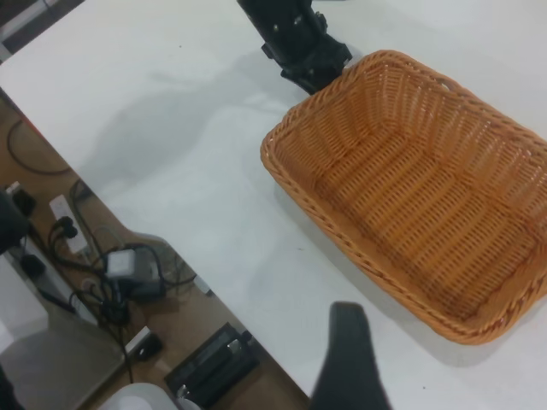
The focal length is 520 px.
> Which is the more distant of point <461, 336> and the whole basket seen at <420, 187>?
The whole basket seen at <420, 187>
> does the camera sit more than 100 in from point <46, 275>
No
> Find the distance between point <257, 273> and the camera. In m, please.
0.579 m
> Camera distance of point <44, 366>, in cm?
112.6 cm
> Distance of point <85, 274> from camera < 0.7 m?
No
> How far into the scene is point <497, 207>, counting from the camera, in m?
0.543 m
